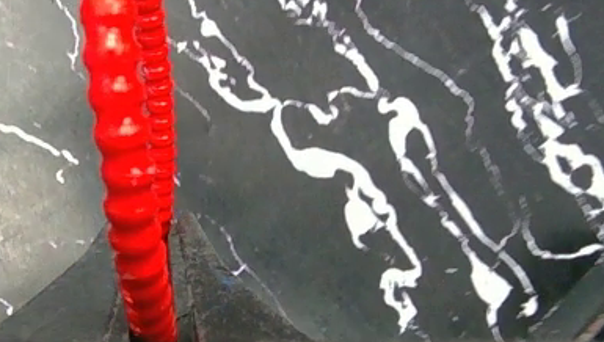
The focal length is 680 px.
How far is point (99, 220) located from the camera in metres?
0.23

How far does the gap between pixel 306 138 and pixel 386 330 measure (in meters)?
0.08

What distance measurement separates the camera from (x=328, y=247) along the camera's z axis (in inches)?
10.66

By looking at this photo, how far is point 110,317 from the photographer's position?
0.09 m

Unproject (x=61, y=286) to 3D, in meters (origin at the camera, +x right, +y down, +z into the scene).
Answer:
(-0.035, 0.017, 0.096)

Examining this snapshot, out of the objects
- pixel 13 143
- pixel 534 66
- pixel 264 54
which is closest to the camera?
pixel 13 143

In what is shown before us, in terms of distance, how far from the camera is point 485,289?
297mm

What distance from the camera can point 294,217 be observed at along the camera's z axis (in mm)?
268

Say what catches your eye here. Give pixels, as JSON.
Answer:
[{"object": "red coiled cord", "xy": [130, 72]}]

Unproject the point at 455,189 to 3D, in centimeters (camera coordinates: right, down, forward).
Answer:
(6.3, 0.7, 30.4)

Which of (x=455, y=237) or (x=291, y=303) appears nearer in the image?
(x=291, y=303)

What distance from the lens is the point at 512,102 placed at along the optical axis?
13.06 inches

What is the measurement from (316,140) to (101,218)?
94mm

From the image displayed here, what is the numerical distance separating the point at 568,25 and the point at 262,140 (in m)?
0.18

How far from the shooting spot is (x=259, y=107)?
10.80 inches

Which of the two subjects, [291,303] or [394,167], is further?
[394,167]

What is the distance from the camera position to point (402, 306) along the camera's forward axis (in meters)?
0.28

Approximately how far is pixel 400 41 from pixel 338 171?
7.3 centimetres
